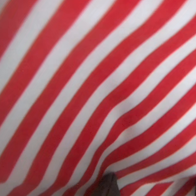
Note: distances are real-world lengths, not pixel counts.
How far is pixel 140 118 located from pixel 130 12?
0.041 m

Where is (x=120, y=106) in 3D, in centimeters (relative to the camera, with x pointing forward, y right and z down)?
(8.5, 1.0, 0.3)

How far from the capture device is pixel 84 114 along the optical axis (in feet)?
0.288

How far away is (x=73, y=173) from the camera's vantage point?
0.098 meters

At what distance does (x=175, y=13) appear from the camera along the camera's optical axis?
0.061 m

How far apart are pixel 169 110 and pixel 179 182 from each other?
0.037m

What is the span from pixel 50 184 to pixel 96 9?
0.072 meters

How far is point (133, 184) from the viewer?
100 mm

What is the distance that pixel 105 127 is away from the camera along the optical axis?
0.090 metres

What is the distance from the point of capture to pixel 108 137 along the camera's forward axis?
92 mm

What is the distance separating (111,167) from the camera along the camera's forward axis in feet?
0.319

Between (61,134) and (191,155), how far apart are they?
0.055 meters

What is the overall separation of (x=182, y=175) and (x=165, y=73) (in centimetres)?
4.8

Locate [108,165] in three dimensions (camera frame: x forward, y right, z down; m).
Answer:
(0.097, 0.006, 0.027)

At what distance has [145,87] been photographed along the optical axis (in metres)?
0.079

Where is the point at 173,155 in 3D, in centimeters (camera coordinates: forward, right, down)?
(9.0, 3.3, 2.3)

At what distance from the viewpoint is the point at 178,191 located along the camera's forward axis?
10.0 cm

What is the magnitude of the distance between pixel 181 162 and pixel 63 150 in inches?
1.97
